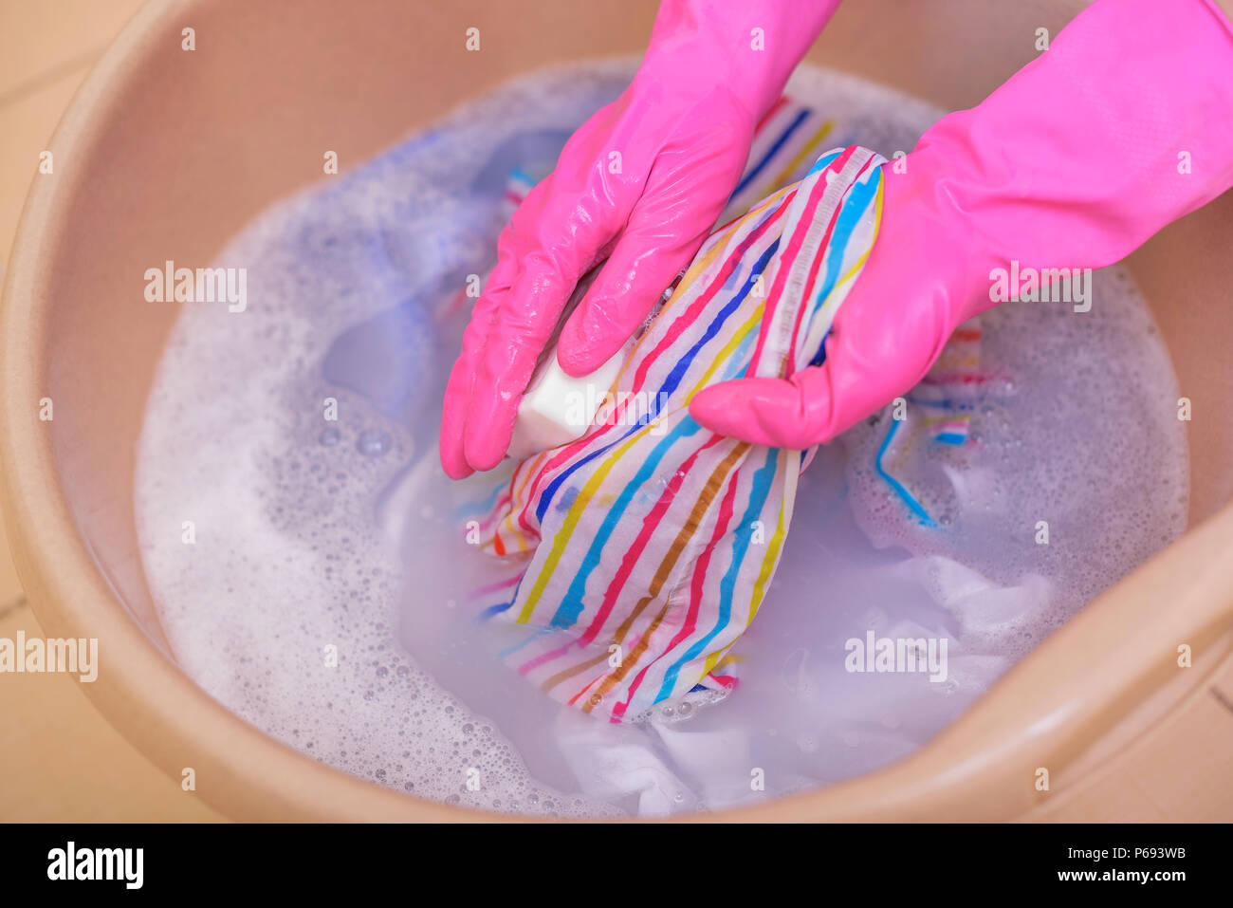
Give me the range from the camera to the striped cloth at (667, 483). No need to be exact.
approximately 52 centimetres
